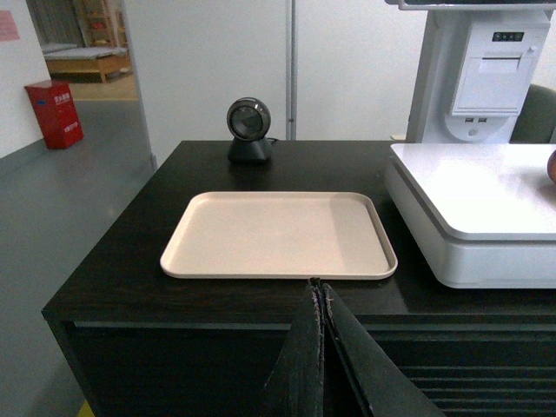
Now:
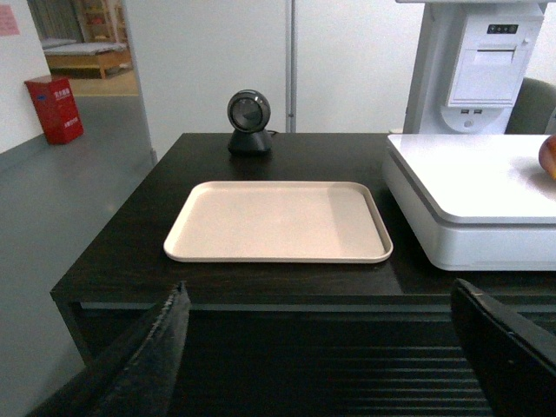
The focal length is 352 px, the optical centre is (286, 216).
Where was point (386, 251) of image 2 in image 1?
[390, 267]
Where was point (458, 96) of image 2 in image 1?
[462, 105]
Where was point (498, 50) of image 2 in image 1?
[503, 58]
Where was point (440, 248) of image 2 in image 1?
[447, 264]
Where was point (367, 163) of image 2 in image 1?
[370, 172]
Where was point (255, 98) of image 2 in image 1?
[255, 106]
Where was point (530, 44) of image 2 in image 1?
[536, 52]
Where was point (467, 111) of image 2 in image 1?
[472, 120]
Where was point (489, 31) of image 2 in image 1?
[494, 39]
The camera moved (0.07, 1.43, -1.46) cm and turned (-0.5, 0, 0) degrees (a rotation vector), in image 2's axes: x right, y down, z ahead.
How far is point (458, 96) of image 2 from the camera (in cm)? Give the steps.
Same point in image 1: (462, 105)
Lens distortion: small
Corrected for the turn = (462, 105) rotated by (0.5, 0, 0) degrees = (462, 102)
Shift in y = 102 - 96 = 6 px, too small to triangulate
Depth by eye ~ 62.2 cm
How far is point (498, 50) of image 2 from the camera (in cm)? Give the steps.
Same point in image 1: (503, 58)
Lens distortion: small
Corrected for the turn = (503, 58) rotated by (0.5, 0, 0) degrees = (504, 54)
Shift in x = 504 - 498 = 6 px, too small to triangulate
Depth by eye ~ 58.4 cm
